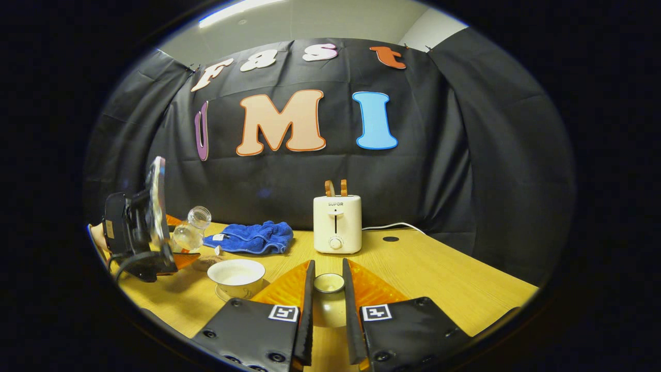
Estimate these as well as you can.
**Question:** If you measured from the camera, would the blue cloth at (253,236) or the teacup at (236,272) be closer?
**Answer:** Weighing the blue cloth at (253,236) against the teacup at (236,272) for camera distance, the nearer is the teacup.

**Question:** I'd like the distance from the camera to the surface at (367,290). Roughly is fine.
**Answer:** The surface at (367,290) lies at roughly 87 mm from the camera.

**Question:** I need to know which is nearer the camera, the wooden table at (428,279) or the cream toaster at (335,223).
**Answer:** Measured from the camera, the closer of the wooden table at (428,279) and the cream toaster at (335,223) is the wooden table.

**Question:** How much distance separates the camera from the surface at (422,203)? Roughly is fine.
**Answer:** The surface at (422,203) is at a depth of 602 mm.

